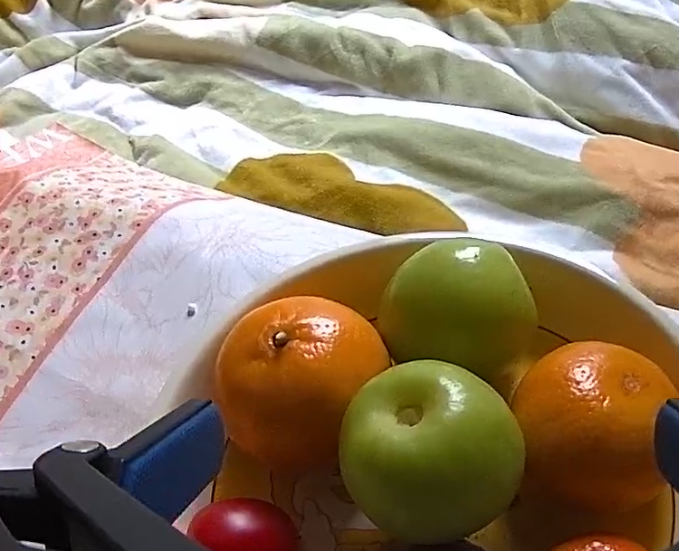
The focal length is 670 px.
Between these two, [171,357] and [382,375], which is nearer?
[382,375]

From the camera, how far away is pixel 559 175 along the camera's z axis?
55.9 centimetres

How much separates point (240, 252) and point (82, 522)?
0.823 ft

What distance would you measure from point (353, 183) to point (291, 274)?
1.181 ft

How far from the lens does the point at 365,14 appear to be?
808 millimetres

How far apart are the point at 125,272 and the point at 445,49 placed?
52.0cm

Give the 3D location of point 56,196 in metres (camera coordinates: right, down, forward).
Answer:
(-0.167, -0.044, 0.369)

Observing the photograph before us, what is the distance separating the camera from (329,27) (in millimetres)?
768

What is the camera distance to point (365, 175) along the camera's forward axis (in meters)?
0.622

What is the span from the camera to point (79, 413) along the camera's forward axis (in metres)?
0.270

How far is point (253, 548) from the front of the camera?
0.635ft

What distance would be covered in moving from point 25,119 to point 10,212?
0.522 m

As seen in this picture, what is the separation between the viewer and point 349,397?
20.6 cm

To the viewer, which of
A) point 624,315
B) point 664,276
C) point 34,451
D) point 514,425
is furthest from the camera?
point 664,276

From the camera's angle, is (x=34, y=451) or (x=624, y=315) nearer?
(x=624, y=315)

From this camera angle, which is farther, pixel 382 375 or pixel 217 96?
pixel 217 96

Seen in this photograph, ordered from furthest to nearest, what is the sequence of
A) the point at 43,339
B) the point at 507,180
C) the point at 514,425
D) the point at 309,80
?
the point at 309,80 → the point at 507,180 → the point at 43,339 → the point at 514,425

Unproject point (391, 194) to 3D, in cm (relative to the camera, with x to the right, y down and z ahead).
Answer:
(4.5, -7.1, 58.8)

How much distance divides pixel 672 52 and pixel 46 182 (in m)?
0.606

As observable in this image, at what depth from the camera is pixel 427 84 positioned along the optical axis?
2.293 feet

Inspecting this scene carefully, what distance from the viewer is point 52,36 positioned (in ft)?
3.015

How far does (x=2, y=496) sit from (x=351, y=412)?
120mm

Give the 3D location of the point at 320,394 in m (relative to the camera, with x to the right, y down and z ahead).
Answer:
(-0.006, 0.036, 0.204)
